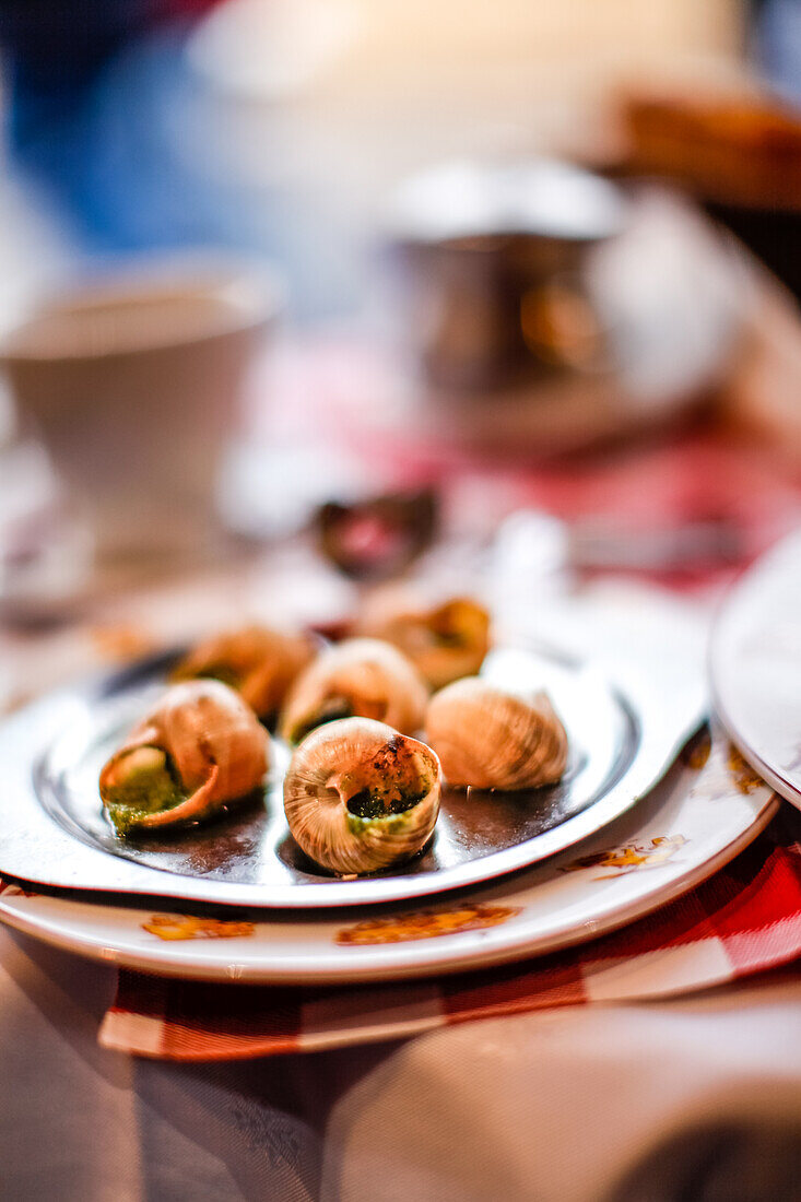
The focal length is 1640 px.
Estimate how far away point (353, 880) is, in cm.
32.1
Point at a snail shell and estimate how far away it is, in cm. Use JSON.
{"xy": [189, 755], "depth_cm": 34.6}
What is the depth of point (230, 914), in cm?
31.5
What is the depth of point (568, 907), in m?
0.309
